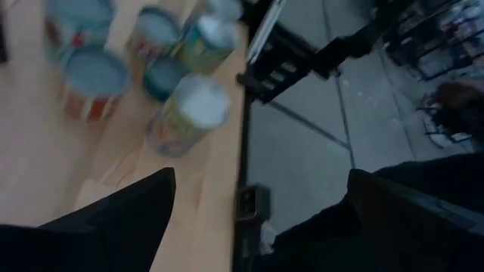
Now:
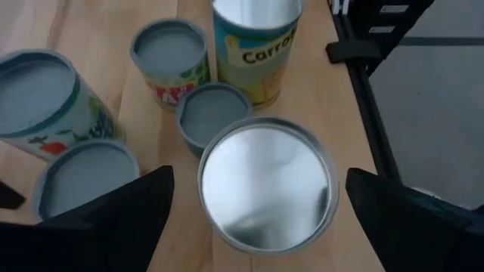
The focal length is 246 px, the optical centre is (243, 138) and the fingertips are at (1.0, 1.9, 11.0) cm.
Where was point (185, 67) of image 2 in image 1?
[167, 41]
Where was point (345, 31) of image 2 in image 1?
[249, 72]
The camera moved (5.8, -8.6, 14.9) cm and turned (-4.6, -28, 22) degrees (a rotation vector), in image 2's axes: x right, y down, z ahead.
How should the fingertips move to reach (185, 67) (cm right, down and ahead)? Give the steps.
In image 1: (167, 41)
Lens distortion: small
Corrected for the turn = (167, 41) rotated by (4.6, 28, -22) degrees = (253, 37)
Shift in x = 253 - 185 = 68 px
Pixels from centre = 253 - 243 = 10 px
Depth = (focal length * move right - pixels from centre * move ahead) / shift = (246 * 5.8 - 10 * 14.9) / 68 = (1426.8 - 149) / 68 = 1277.8 / 68 = 18.8 cm
Right of the camera = (x - centre x) * depth / focal length = (185 - 243) * 18.8 / 246 = -4.4 cm
Down from the camera = (y - centre y) * depth / focal length = (67 - 138) * 18.8 / 246 = -5.4 cm
Offset = (right, down, depth) - fingertips = (-4.4, -5.4, 18.8) - (1.0, 1.9, 11.0) = (-5.4, -7.3, 7.8) cm
Between the fingers? no
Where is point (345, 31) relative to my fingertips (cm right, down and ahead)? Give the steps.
In image 1: (249, 72)
Lens distortion: small
Corrected for the turn = (249, 72) rotated by (4.6, 28, -22) degrees = (345, 19)
Shift in y = 19 - 31 = -12 px
Pixels from centre = 19 - 138 = -119 px
Depth = (focal length * move down - pixels from centre * move ahead) / shift = (246 * (-8.6) - (-119) * 14.9) / (-12) = (-2115.6 - (-1773.1)) / (-12) = -342.5 / (-12) = 28.5 cm
Right of the camera ≈ 12.0 cm
Down from the camera ≈ -12.6 cm
Offset = (right, down, depth) - fingertips = (12.0, -12.6, 28.5) - (1.0, 1.9, 11.0) = (11.0, -14.5, 17.5) cm
Between the fingers? no
